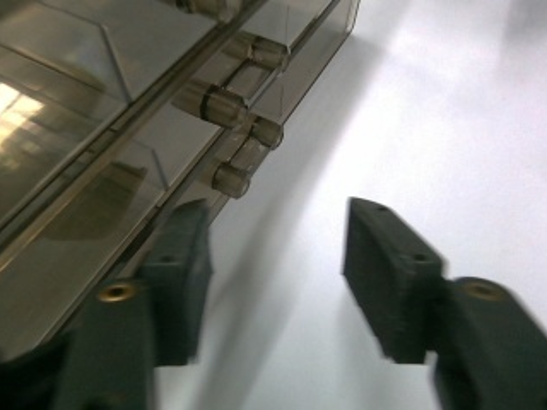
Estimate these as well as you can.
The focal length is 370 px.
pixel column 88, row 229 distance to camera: 3.1 in
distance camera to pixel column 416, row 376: 4.8 in
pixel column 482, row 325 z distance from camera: 2.3 in
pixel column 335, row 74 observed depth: 7.5 in
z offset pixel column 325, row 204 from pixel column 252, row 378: 1.4 in
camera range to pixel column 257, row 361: 4.7 in
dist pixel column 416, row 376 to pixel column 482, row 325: 2.9 in
